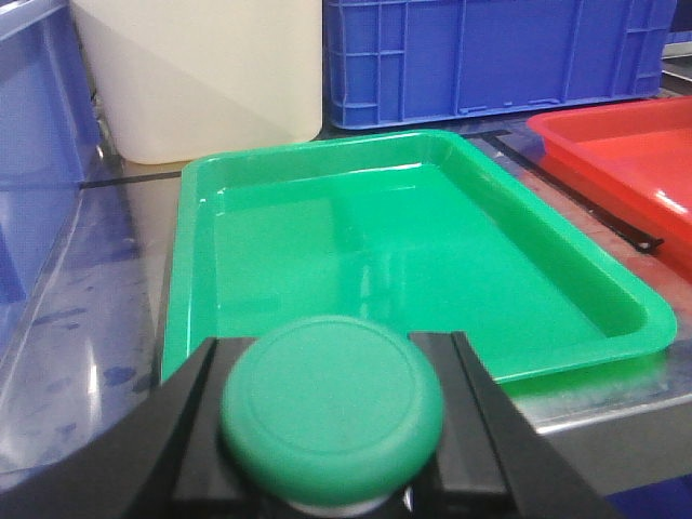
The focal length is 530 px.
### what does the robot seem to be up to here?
it looks like it's moving a round green-topped item to or from the green tray, though one frame doesn't show which.

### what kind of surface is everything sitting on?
a shiny, smooth dark countertop

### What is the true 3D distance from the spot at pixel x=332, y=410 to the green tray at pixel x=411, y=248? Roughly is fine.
About 318 mm.

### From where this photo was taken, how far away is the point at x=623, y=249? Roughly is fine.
About 383 mm.

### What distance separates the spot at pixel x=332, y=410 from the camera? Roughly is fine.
About 84 mm.

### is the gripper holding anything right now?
yeah, it seems to have something with a round, smooth green top between its dark fingers.

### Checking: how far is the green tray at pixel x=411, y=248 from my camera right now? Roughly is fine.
About 395 mm.

